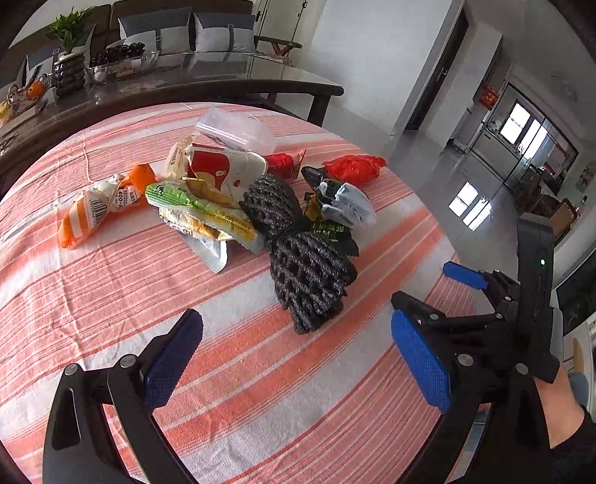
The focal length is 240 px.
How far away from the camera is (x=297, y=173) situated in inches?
10.08

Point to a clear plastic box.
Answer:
[236,129]

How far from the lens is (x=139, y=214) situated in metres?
0.181

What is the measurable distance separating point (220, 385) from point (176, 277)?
0.275ft

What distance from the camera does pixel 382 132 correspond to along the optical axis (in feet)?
7.076

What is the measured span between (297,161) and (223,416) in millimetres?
238

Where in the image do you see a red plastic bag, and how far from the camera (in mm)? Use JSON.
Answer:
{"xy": [353, 170], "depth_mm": 274}

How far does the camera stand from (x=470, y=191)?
80.50 inches

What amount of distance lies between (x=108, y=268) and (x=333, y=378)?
18.7 centimetres

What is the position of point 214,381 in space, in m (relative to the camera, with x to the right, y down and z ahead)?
(-0.051, 0.084, 0.118)

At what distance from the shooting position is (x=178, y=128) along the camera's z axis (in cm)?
30.1

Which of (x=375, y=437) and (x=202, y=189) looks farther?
(x=202, y=189)

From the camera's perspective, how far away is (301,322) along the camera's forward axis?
0.445 feet

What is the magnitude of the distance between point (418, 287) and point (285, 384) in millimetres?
162

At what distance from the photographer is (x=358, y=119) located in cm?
219.6

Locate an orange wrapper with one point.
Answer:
[94,210]

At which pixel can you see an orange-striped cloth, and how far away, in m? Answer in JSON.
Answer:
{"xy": [259, 375], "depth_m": 0.128}

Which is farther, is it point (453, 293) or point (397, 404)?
point (453, 293)

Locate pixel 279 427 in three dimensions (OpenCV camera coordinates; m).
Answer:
(-0.011, 0.110, 0.108)

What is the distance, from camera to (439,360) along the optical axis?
6.6 centimetres

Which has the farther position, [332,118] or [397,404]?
[332,118]
